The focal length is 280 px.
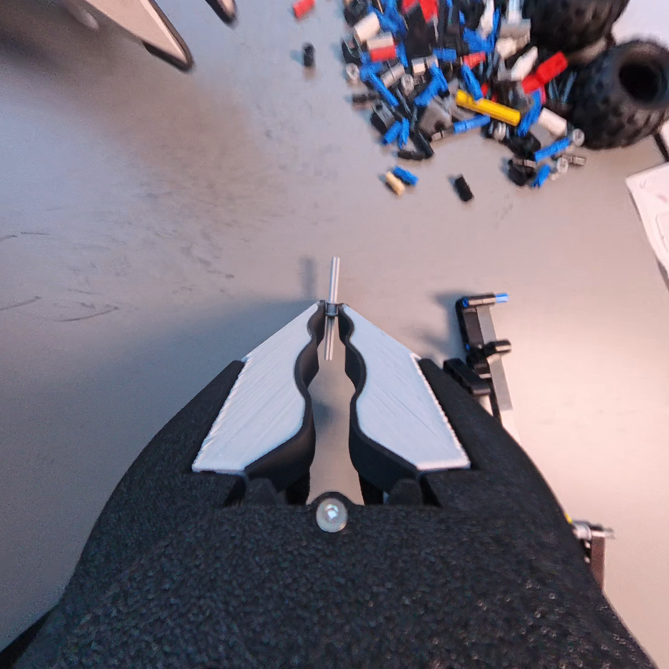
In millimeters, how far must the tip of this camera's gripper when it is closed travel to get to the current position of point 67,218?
158

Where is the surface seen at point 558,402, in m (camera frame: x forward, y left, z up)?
(0.168, -0.134, -0.041)

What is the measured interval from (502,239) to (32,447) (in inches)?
11.41

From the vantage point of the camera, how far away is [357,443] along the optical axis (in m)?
0.072

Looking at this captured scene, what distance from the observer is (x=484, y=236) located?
171 millimetres

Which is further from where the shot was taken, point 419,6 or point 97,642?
point 419,6

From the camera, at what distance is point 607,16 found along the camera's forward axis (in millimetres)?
158

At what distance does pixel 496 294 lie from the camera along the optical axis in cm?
15.7

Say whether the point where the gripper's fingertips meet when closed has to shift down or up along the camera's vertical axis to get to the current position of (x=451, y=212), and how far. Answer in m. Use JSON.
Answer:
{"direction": "up", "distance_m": 0.060}

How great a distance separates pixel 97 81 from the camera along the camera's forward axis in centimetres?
16.2

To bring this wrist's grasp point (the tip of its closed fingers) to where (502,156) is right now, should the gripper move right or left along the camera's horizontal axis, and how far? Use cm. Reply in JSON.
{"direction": "right", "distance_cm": 10.5}

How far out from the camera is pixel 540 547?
0.051 metres

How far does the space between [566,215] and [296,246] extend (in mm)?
169

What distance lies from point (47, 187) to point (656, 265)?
1.201 ft

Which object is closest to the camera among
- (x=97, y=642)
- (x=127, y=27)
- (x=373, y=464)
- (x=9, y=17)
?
(x=97, y=642)

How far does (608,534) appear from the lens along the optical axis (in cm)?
15.9

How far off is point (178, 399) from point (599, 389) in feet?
0.810

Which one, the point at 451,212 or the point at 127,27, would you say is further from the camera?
the point at 451,212

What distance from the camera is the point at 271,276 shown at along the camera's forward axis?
163 millimetres

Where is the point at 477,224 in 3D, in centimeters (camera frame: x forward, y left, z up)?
(17.2, -8.7, 6.7)

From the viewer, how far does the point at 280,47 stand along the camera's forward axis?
17.0 cm

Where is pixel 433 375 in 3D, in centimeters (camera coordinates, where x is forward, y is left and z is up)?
(9.0, -3.2, -1.3)

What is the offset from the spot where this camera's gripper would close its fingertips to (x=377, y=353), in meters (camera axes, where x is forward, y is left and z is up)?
(-0.053, -0.015, -0.021)

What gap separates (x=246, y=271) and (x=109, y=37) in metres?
0.159

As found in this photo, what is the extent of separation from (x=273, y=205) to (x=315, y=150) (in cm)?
4.2

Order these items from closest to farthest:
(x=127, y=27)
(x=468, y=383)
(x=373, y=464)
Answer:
(x=373, y=464) → (x=127, y=27) → (x=468, y=383)

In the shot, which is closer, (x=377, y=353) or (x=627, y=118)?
(x=377, y=353)
